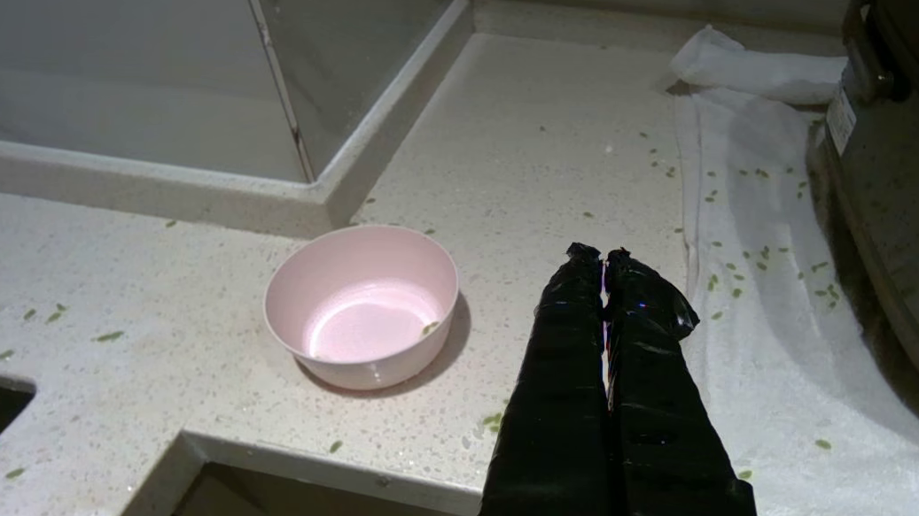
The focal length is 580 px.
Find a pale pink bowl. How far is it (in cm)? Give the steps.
Position in the image: (361, 295)
Edges: (304, 365), (430, 239)
Size in the image = √((430 - 304)² + (365 - 239)²) = 178 px
Real size ≈ 11.7 cm
Distance = focal length × real size / size in the image = 580 × 11.7 / 178 = 38.1 cm
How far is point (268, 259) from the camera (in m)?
0.45
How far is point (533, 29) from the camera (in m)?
0.72
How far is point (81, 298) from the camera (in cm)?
42.5
